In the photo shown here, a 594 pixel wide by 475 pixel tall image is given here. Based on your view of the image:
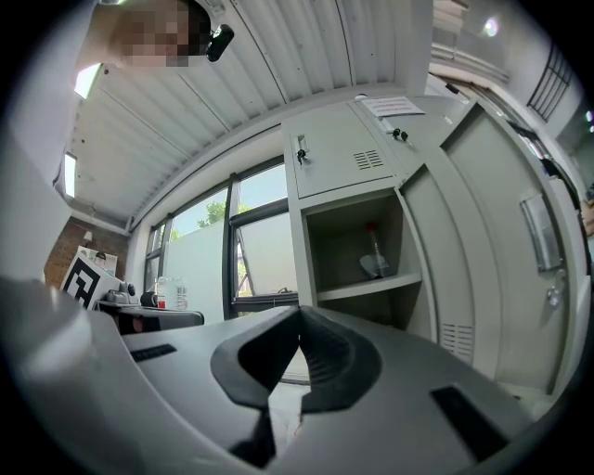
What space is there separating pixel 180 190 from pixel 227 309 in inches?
71.78

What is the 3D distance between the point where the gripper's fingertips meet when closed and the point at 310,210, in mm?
277

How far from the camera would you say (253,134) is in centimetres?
125.7

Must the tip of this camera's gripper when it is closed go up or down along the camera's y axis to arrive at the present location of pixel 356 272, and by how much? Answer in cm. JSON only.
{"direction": "down", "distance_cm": 9.5}

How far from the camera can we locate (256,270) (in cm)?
131.6

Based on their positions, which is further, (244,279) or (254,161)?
(254,161)

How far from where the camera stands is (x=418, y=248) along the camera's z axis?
23.7 centimetres

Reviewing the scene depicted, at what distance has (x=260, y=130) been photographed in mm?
1232

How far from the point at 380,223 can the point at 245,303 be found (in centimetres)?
117.0

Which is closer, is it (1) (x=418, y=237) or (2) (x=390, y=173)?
(1) (x=418, y=237)

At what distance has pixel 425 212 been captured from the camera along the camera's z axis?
246 millimetres

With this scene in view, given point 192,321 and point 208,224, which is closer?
point 192,321

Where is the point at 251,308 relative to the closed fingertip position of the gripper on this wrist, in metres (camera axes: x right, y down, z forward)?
(-0.392, 0.548, 0.975)

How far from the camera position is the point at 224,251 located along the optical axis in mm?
1274

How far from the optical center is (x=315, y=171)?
369 mm

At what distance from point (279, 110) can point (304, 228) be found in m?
1.500

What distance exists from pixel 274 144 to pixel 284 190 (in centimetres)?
53.7

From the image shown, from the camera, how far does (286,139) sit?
45.4 cm

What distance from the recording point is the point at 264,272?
1283 millimetres

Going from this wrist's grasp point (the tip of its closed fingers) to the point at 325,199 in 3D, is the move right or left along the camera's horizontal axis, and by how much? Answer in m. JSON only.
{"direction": "right", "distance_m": 0.071}

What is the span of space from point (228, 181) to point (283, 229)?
3.283ft

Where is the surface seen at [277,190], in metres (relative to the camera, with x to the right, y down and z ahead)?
(-0.231, -0.492, 1.416)

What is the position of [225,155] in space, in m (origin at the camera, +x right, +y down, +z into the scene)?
(-0.832, -0.937, 1.358)

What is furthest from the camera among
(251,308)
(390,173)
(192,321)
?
(251,308)

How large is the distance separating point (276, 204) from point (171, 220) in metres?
2.303

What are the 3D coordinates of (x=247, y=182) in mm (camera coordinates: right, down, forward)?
(-645, -690, 1621)

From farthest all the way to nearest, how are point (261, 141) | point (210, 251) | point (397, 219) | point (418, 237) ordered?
point (210, 251), point (261, 141), point (397, 219), point (418, 237)
